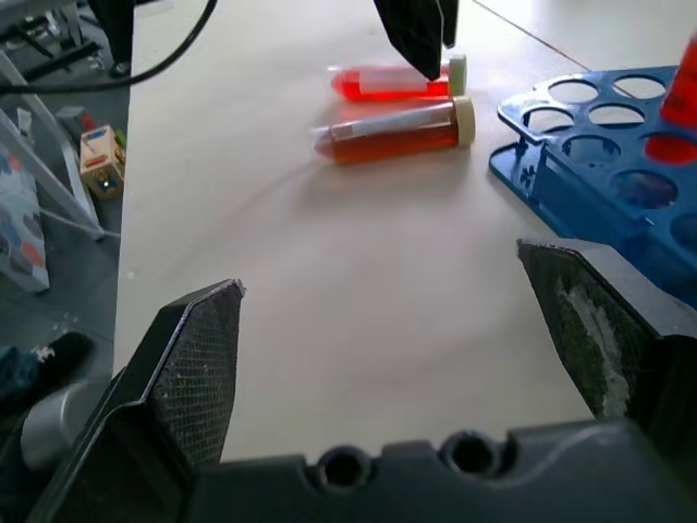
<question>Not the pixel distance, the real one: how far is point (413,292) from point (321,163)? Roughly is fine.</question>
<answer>Approximately 14 cm.</answer>
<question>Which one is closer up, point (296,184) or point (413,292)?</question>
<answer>It looks like point (413,292) is nearer.</answer>
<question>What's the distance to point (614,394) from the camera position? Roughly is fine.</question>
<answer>Somewhere near 7 cm.</answer>
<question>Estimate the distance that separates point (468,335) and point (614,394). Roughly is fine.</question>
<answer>Somewhere around 15 cm.</answer>
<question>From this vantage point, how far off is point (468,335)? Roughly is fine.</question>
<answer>Close to 21 cm.</answer>
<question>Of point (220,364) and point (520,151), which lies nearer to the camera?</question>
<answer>point (220,364)</answer>
